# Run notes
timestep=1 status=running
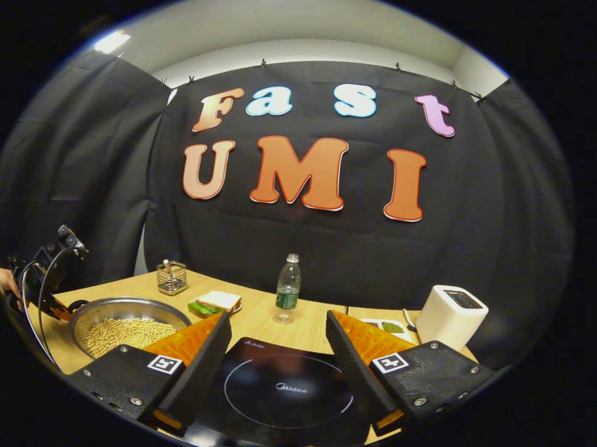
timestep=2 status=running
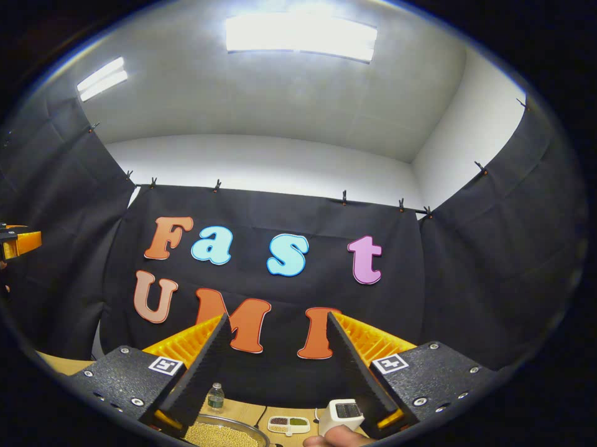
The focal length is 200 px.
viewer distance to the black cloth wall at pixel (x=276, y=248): 34.6 inches
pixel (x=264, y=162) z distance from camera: 74.8 inches
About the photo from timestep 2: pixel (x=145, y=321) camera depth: 25.9 inches
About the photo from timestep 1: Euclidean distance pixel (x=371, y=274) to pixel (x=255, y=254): 18.1 inches
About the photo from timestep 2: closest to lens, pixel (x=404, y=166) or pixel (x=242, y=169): pixel (x=242, y=169)
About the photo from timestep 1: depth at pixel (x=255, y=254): 30.6 inches
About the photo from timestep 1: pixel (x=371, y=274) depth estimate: 27.4 inches
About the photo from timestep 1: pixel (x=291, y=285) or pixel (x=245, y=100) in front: pixel (x=291, y=285)
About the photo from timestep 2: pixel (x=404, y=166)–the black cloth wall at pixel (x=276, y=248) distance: 84.1 inches
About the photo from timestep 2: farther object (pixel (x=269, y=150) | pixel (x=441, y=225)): pixel (x=269, y=150)
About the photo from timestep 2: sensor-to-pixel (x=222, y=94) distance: 60.4 inches
